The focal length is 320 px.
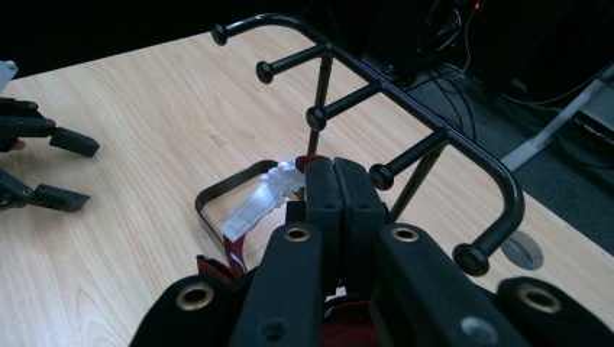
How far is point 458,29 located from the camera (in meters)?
1.608

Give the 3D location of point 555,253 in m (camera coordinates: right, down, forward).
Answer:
(0.278, 0.090, 0.349)

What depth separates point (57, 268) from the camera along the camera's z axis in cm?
27.1

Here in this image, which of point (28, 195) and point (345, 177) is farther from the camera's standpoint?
point (28, 195)

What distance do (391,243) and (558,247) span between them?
39.7 cm

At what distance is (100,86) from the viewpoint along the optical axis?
42.0 centimetres

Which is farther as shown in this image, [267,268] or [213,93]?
[213,93]

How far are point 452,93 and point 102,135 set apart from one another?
5.540ft

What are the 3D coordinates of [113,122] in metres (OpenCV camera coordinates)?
(-0.237, -0.063, 0.384)

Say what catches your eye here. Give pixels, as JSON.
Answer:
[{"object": "white clip", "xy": [258, 201]}]

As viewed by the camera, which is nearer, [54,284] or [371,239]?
[371,239]

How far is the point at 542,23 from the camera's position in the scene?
3.841 ft

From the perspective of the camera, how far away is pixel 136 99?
0.414m

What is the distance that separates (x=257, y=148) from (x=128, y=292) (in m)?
0.202

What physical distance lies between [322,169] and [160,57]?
0.468m

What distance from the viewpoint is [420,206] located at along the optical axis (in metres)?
0.365

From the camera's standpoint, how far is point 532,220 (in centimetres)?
37.4

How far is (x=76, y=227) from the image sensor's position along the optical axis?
11.68 inches
